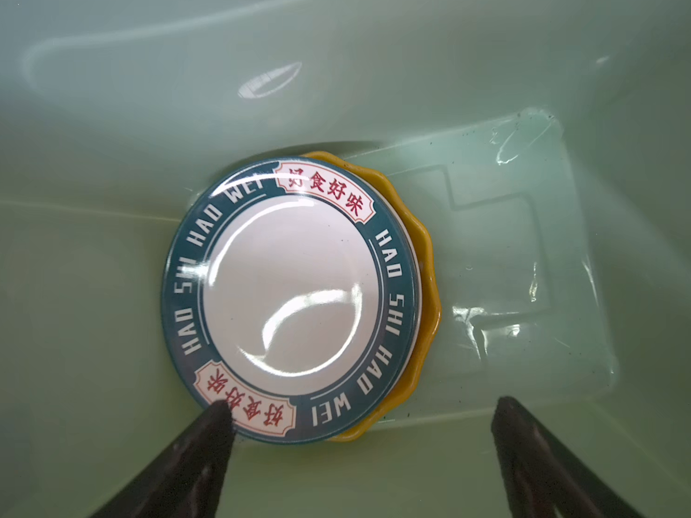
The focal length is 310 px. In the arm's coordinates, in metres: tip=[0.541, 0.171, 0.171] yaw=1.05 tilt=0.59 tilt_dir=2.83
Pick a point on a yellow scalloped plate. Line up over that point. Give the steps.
Yellow scalloped plate: pixel (425, 310)
Going straight down, the gripper lands at: (381, 339)
Offset right in the picture: about 0.030 m
Offset up in the picture: about 0.017 m
Picture right, in the arm's axes = (cos(yaw), sin(yaw)) = (cos(1.05), sin(1.05)) = (0.498, 0.867)
Picture up, in the arm's axes = (-sin(yaw), cos(yaw)) = (-0.867, 0.498)
Move = offset right * picture right + offset up * picture up = 0.030 * (0.498, 0.867) + 0.017 * (-0.867, 0.498) = (0.000, 0.034) m
Goal = tip + move = (0.541, 0.171) + (0.000, 0.034) = (0.541, 0.205) m
Length of the move = sqrt(0.000^2 + 0.034^2) = 0.034 m
Already lined up (within 0.02 m)? 0.034 >= 0.02, so no
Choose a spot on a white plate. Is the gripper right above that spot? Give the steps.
White plate: pixel (306, 299)
Going straight down, the gripper lands at: (381, 339)
Offset right in the picture: about -0.052 m
Offset up in the picture: about 0.023 m
Picture right, in the arm's axes = (cos(yaw), sin(yaw)) = (cos(1.05), sin(1.05)) = (0.498, 0.867)
Picture up, in the arm's axes = (-sin(yaw), cos(yaw)) = (-0.867, 0.498)
Move = offset right * picture right + offset up * picture up = -0.052 * (0.498, 0.867) + 0.023 * (-0.867, 0.498) = (-0.046, -0.034) m
Goal = tip + move = (0.541, 0.171) + (-0.046, -0.034) = (0.495, 0.137) m
Length of the move = sqrt((-0.046)^2 + (-0.034)^2) = 0.057 m
Lined up (within 0.02 m)? 0.057 >= 0.02, so no
